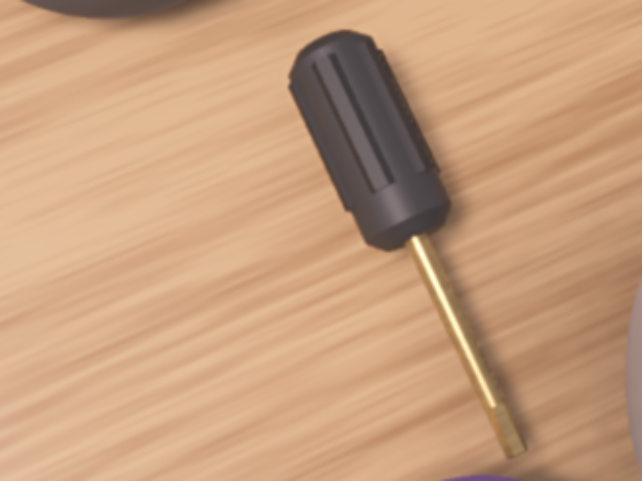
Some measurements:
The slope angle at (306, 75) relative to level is 53 degrees.
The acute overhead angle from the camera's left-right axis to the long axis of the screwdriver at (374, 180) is 66 degrees.
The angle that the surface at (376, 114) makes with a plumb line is 82 degrees.
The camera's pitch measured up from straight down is 12 degrees.
